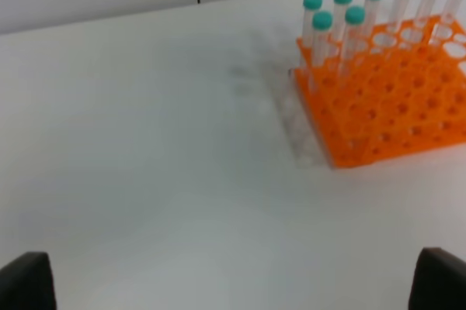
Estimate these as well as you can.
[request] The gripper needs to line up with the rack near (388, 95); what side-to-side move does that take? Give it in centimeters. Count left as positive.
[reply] -17
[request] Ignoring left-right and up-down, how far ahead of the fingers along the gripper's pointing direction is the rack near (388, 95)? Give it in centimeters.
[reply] 37
